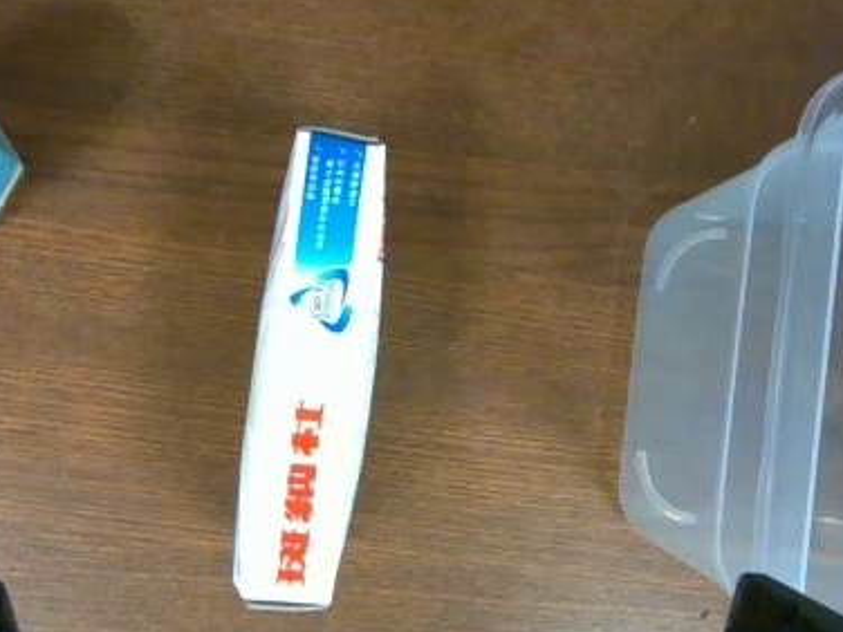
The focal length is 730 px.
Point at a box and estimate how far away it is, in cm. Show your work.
Position in the image: (315, 366)
Opposite edges: (283, 607), (344, 134)
Size in pixels = √((344 − 283)² + (607 − 134)²) = 477 px
Actual size ≈ 12.2 cm
Depth = focal length × actual size ÷ size in pixels = 730 × 12.2 ÷ 477 = 18.7 cm
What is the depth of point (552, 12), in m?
0.244
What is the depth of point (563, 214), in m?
0.244
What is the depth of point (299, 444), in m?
0.187
